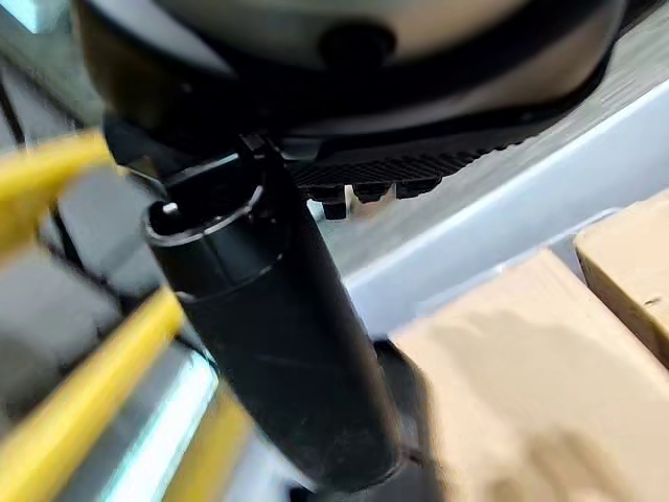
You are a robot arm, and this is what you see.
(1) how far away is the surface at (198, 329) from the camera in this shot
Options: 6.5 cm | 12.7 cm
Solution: 6.5 cm
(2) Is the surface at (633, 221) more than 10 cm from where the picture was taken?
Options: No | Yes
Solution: Yes
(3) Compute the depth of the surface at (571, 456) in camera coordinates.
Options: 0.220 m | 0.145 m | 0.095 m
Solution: 0.220 m
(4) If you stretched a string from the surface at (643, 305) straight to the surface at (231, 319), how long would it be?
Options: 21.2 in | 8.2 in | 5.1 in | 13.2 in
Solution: 13.2 in
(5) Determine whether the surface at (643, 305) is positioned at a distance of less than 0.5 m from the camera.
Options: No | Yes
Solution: Yes
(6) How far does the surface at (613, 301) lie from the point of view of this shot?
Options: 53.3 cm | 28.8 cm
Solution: 28.8 cm
